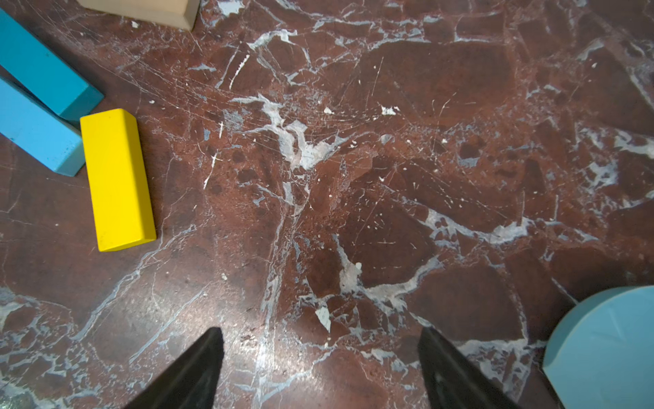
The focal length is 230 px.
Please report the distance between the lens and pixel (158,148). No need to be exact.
It's roughly 0.18 meters from the lens.

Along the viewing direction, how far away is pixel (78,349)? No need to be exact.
Around 0.16 meters.

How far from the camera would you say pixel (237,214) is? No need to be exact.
0.18 meters or so.

